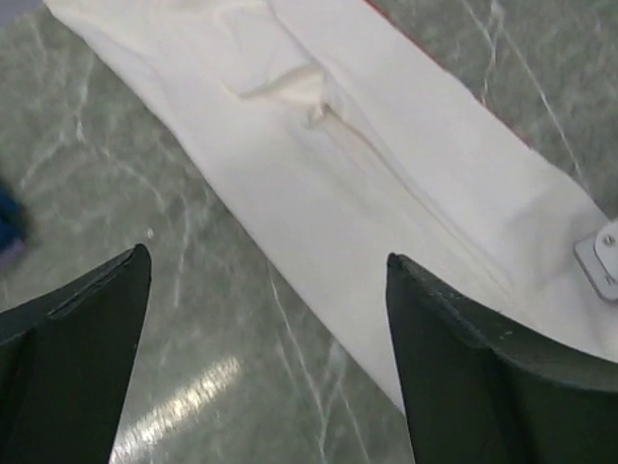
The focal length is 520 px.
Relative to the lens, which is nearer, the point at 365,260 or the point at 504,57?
the point at 365,260

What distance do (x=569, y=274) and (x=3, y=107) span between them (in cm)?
51.8

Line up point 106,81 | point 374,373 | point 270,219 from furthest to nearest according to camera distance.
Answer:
1. point 106,81
2. point 270,219
3. point 374,373

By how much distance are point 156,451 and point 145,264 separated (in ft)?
0.910

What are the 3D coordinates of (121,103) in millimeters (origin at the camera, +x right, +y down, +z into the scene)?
(-172, -118, 461)

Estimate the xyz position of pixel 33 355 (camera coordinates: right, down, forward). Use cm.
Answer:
(-4.5, 2.0, 8.2)

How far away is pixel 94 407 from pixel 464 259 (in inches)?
14.48

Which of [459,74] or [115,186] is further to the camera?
[459,74]

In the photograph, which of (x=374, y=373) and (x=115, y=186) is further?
(x=115, y=186)

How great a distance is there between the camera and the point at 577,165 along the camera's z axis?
0.469m

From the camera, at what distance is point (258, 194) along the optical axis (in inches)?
17.34

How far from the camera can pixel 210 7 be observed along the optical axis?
1.629 ft

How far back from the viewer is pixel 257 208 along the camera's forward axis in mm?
436

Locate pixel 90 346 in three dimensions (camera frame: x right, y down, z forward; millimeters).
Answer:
(-45, 23, 105)

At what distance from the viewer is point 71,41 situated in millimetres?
480

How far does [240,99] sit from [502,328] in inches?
16.20

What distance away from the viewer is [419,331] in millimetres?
114

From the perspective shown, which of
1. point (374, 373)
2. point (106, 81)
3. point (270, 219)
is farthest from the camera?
point (106, 81)

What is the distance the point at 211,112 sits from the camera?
18.10 inches

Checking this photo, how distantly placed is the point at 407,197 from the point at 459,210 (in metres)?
0.045

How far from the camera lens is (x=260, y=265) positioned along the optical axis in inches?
16.59

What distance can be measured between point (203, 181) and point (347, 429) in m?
0.229

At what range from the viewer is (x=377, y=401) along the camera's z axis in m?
0.395
